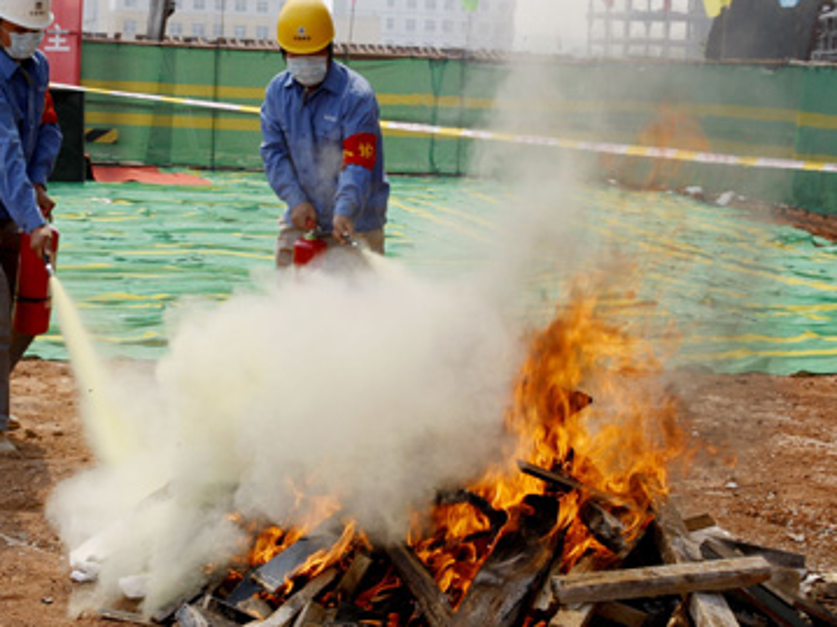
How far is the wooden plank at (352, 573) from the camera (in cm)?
409.4
